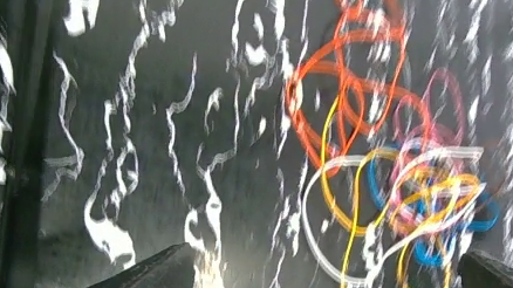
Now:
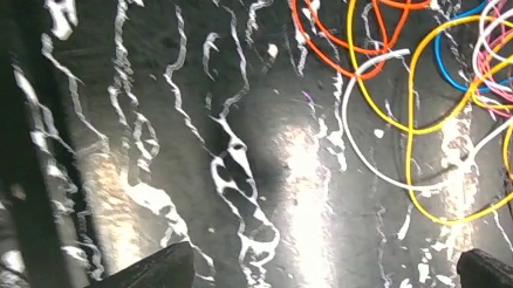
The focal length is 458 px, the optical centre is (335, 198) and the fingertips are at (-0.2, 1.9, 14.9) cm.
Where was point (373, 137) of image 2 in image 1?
[319, 229]
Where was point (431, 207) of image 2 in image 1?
out of view
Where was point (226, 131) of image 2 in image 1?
[208, 187]
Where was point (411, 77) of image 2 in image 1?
[357, 183]
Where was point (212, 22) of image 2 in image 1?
[220, 82]
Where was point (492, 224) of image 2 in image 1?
out of view
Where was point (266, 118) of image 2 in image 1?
[243, 186]
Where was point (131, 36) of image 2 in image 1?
[145, 63]
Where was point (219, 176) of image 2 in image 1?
[190, 231]
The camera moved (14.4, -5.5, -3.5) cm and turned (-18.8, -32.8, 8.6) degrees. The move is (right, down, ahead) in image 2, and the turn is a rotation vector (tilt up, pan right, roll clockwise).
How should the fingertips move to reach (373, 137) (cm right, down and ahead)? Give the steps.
Same point in image 1: (319, 229)
Lens distortion: small
With the camera's turn undone = (319, 229) rotated by (18.8, 32.8, -8.6) degrees = (608, 43)
Shift in x = 608 - 373 = 235 px
Pixels from centre = 608 - 335 = 273 px
Depth = (focal length × move right - pixels from centre × move ahead) / shift = (458 × 14.4 - 273 × (-3.5)) / 235 = (6595.2 - (-955.5)) / 235 = 7550.7 / 235 = 32.1 cm
Right of the camera = (x - centre x) × depth / focal length = (373 - 335) × 32.1 / 458 = 2.7 cm
Down from the camera = (y - centre y) × depth / focal length = (137 - 198) × 32.1 / 458 = -4.3 cm
Offset = (right, down, depth) - fingertips = (2.7, -4.3, 32.1) - (-0.2, 1.9, 14.9) = (2.9, -6.2, 17.2) cm
Between the fingers? no
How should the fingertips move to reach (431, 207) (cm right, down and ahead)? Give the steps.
Same point in image 1: out of view, so can't triangulate
Depth by eye ≈ 34.0 cm
Right of the camera = (x - centre x) × depth / focal length = (431 - 335) × 34.0 / 458 = 7.1 cm
Down from the camera = (y - centre y) × depth / focal length = (207 - 198) × 34.0 / 458 = 0.7 cm
Offset = (right, down, depth) - fingertips = (7.1, 0.7, 34.0) - (-0.2, 1.9, 14.9) = (7.3, -1.2, 19.1) cm
Between the fingers? no
